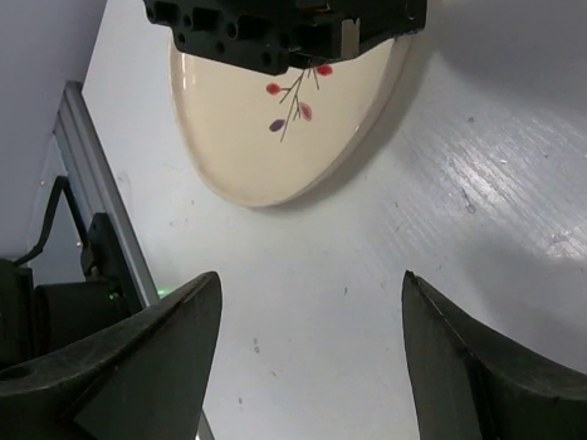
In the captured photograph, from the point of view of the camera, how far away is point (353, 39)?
14.5 cm

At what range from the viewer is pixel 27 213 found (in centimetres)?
69.2

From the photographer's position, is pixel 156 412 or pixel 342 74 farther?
pixel 342 74

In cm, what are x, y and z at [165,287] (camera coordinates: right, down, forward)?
(-9.9, 5.2, 39.2)

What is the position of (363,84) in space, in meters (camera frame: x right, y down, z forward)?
(0.033, -0.063, 0.228)

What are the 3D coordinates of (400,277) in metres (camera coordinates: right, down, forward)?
(0.046, 0.025, 0.211)

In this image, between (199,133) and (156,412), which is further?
(199,133)

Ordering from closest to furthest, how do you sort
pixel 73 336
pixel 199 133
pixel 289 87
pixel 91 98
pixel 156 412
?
pixel 156 412
pixel 289 87
pixel 199 133
pixel 73 336
pixel 91 98

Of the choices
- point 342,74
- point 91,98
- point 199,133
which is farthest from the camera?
point 91,98

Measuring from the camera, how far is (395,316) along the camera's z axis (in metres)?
0.213

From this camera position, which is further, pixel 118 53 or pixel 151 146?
pixel 118 53

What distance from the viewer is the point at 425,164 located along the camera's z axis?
0.202m

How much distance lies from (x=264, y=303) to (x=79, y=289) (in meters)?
0.199

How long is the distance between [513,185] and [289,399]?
0.549ft

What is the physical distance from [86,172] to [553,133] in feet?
1.552

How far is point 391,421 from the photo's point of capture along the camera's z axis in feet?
0.701

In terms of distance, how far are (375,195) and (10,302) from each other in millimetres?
282

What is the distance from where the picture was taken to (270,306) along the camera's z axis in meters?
0.284

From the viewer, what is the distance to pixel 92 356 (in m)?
0.088

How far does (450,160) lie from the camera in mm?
193

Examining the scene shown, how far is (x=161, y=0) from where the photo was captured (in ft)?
0.487

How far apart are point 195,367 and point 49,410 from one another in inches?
2.52

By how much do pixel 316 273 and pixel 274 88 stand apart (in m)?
0.106
